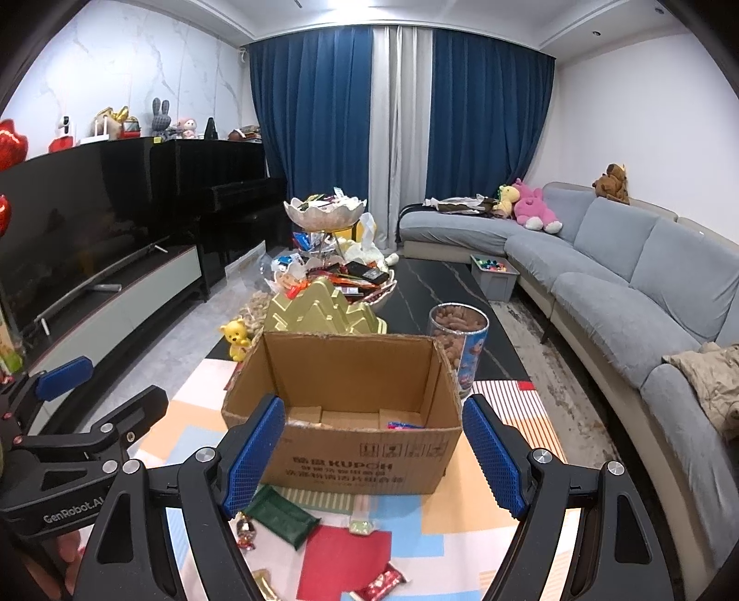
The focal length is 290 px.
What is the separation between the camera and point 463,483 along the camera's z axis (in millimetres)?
325

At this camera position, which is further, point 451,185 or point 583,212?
point 451,185

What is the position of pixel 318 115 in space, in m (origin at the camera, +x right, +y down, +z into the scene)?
(-0.502, -1.860, 2.097)

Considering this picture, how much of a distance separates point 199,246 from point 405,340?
1699 millimetres

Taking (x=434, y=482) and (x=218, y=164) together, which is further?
(x=218, y=164)

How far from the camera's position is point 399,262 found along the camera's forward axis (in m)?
1.092

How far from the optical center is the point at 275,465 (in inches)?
10.85

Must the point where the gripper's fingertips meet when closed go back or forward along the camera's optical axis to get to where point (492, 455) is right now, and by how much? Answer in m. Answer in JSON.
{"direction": "back", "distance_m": 0.045}

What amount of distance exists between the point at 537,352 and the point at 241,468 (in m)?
1.462

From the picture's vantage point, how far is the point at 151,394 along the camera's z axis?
11.0cm

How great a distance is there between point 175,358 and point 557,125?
12.066 feet

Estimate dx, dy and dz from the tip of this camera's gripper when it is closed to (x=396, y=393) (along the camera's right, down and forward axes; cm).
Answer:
(3.3, 7.3, 27.7)

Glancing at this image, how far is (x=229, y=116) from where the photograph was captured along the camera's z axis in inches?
79.22

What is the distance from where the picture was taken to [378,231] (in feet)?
8.539

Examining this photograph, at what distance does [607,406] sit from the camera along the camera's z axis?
34.52 inches

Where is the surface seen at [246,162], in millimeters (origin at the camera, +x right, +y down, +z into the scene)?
(-1177, -1435, 2162)

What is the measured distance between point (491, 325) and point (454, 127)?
236.7 centimetres

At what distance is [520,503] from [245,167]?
9.254ft

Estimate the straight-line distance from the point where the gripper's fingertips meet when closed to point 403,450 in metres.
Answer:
0.149

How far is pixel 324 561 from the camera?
0.230 metres

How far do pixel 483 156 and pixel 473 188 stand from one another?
0.348m

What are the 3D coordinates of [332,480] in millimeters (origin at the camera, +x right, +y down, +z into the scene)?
(-47, 187, 288)

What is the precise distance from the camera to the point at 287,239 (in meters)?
2.639

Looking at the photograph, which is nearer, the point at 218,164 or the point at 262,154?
the point at 218,164

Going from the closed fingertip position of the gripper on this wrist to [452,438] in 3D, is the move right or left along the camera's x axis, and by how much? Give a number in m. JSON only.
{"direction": "right", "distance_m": 0.071}

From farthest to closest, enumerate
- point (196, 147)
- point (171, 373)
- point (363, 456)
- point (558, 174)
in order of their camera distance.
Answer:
point (558, 174) > point (196, 147) > point (171, 373) > point (363, 456)

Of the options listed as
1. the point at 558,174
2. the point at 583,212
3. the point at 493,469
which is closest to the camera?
the point at 493,469
